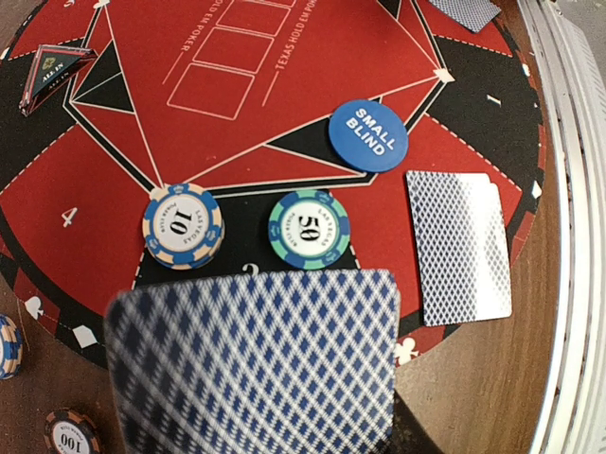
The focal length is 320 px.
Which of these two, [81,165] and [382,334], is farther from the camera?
[81,165]

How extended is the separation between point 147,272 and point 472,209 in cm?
18.7

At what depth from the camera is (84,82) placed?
16.5 centimetres

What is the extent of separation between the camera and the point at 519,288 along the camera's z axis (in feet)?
0.578

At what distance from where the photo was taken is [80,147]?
0.156 metres

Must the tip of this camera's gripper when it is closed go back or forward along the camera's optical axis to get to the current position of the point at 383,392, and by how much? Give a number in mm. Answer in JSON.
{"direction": "back", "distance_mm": 29}

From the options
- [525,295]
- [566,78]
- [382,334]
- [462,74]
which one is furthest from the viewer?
[566,78]

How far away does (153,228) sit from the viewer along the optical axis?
0.140 meters

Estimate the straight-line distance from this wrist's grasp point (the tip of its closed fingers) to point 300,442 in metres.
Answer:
0.042

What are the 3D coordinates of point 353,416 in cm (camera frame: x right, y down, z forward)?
(0.9, 3.8, 5.9)

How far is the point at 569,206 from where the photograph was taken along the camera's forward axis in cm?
19.7

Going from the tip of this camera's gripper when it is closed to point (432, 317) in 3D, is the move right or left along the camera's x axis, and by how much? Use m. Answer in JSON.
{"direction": "right", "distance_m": 0.064}

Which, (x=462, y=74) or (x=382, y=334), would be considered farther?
(x=462, y=74)

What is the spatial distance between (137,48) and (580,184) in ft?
1.195

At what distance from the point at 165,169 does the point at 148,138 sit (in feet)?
0.081

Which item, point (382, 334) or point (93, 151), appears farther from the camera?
point (93, 151)

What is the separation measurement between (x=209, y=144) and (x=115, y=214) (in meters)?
0.066

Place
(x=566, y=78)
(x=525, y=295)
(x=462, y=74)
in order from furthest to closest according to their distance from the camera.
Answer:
(x=566, y=78), (x=462, y=74), (x=525, y=295)

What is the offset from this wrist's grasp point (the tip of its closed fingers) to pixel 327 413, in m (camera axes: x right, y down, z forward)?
(0.002, -0.018, -0.037)

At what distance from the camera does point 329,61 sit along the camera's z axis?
0.618ft

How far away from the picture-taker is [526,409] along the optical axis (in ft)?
0.527

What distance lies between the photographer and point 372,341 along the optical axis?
6.3 cm

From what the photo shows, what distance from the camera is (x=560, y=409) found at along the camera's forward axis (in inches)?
6.42

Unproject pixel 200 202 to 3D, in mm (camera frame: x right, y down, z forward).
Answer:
(-53, -16, 146)

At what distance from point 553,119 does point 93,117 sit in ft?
1.176

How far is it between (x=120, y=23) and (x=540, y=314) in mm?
373

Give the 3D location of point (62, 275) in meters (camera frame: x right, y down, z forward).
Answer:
(-0.140, 0.022, 0.141)
